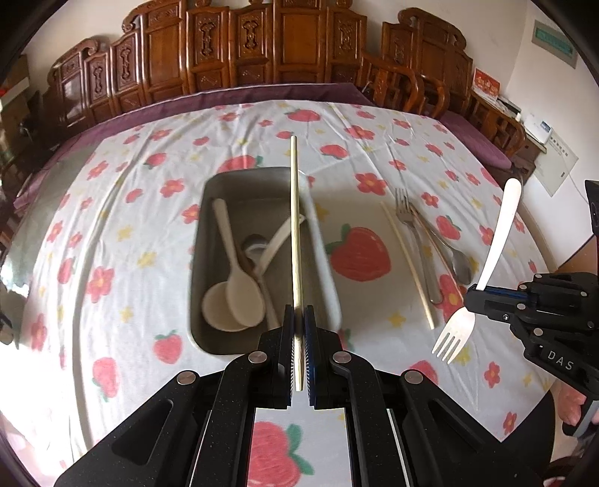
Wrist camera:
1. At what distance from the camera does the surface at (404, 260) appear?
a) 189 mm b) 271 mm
b) 271 mm
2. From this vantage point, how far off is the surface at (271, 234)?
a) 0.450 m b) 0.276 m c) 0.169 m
b) 0.276 m
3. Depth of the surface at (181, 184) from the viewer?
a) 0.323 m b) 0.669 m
a) 0.323 m
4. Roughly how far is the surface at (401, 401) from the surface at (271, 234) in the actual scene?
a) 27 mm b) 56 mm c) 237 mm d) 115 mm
c) 237 mm
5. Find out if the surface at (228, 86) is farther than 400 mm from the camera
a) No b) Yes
b) Yes
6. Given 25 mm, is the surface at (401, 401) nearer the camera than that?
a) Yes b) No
b) No
